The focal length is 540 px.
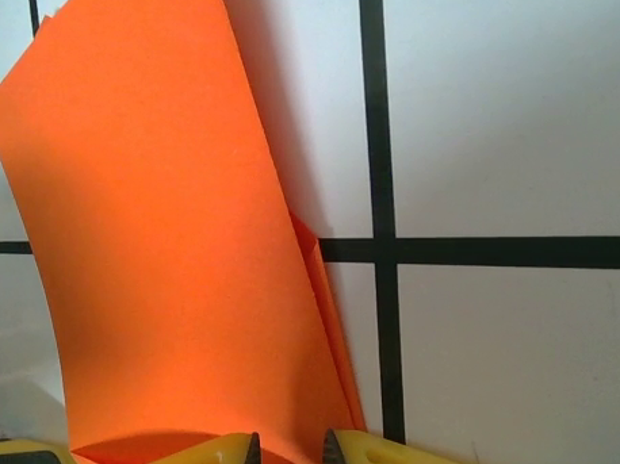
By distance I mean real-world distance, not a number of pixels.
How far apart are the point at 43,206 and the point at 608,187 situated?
0.131 meters

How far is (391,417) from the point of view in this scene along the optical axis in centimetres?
8.5

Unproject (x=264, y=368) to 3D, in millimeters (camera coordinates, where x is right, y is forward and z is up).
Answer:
(-8, 99, -26)

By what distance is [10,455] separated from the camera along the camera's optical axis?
14.3cm

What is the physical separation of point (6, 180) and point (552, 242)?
0.154 meters

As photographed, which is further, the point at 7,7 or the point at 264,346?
the point at 7,7

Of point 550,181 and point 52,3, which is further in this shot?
point 52,3

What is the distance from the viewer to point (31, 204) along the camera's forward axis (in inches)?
5.70

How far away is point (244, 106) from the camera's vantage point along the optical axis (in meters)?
0.094

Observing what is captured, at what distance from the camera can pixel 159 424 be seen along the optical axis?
4.79 inches

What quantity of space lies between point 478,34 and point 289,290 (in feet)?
0.160

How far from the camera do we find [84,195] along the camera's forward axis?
5.01 inches

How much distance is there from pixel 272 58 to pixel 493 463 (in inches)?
2.87

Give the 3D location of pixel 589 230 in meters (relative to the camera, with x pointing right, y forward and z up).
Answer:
(0.034, 0.066, 0.000)

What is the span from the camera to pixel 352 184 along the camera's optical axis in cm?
8.6

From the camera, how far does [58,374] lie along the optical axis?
0.501ft

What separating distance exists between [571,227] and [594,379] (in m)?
0.019

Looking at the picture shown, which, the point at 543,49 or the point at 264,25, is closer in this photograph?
the point at 543,49

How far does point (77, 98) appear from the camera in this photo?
0.406 ft

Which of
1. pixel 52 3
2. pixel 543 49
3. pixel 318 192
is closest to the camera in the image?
pixel 543 49

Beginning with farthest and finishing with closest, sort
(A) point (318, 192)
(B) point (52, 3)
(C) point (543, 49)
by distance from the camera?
1. (B) point (52, 3)
2. (A) point (318, 192)
3. (C) point (543, 49)

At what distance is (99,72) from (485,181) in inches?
3.44

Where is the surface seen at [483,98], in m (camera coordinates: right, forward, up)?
(0.023, 0.072, 0.018)
